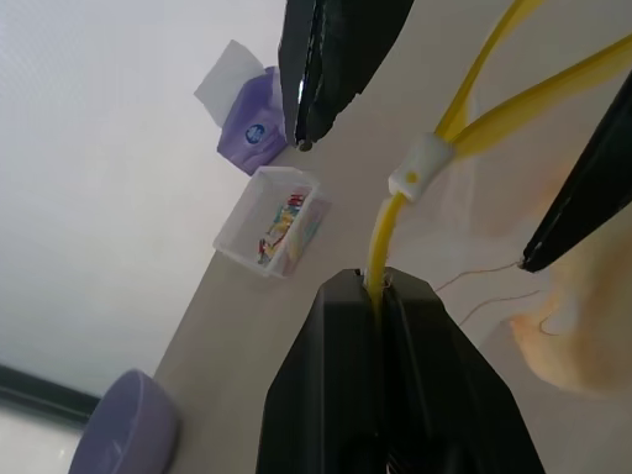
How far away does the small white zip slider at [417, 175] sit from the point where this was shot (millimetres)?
It's about 83 mm away.
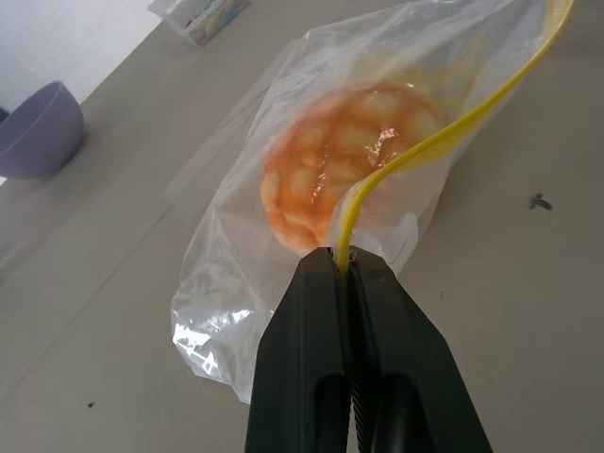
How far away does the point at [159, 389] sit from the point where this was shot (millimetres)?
It's about 191 mm away.
